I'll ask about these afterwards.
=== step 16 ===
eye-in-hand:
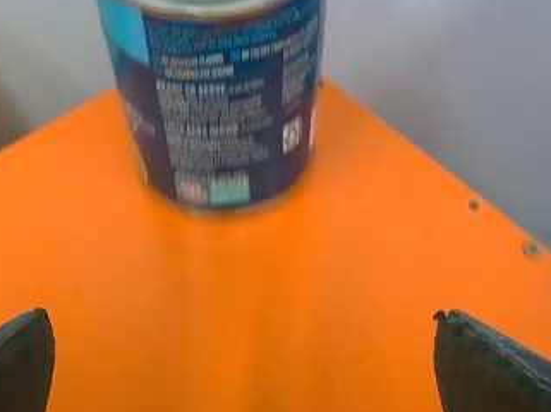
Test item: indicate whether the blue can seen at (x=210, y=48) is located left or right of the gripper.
Left.
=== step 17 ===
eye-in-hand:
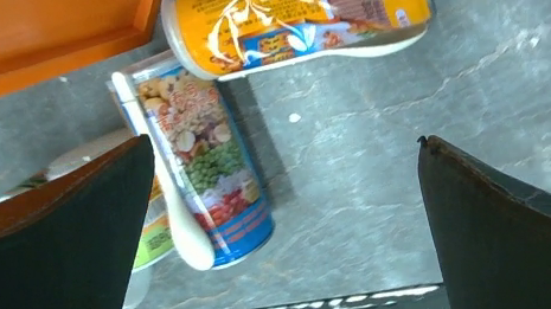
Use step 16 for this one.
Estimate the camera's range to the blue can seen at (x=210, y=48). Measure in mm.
219 mm.
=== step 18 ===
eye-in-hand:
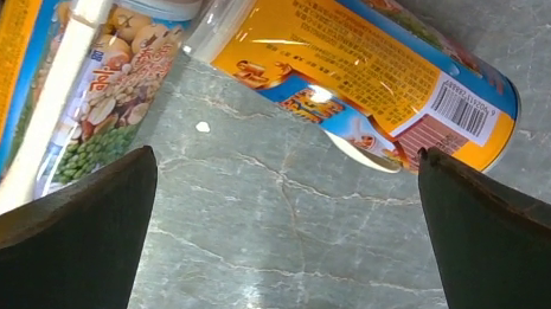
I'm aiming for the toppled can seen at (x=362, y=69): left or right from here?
Right.
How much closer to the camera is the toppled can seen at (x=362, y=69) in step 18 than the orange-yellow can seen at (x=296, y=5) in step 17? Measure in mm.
57 mm.
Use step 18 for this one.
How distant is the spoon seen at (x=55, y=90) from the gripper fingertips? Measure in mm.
83 mm.
